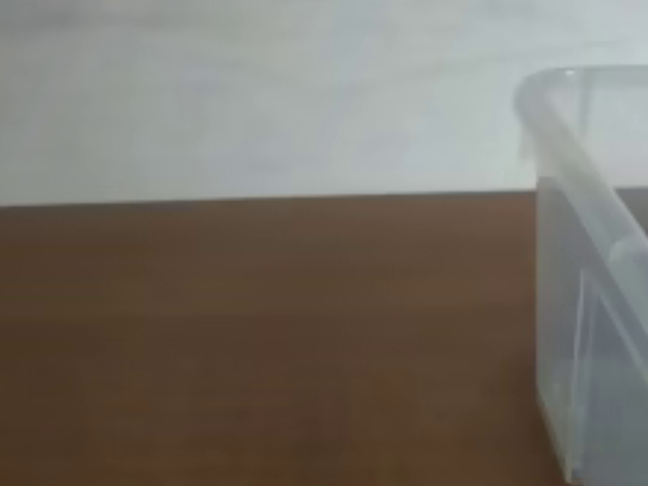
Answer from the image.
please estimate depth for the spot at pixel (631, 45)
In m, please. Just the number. 0.601
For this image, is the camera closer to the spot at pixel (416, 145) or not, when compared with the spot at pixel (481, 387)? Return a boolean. false
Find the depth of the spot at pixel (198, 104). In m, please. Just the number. 0.613
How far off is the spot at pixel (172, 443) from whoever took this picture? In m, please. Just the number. 0.402
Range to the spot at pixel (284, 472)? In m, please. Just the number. 0.382
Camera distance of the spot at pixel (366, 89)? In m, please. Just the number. 0.611
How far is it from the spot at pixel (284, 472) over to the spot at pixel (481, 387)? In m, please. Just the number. 0.106
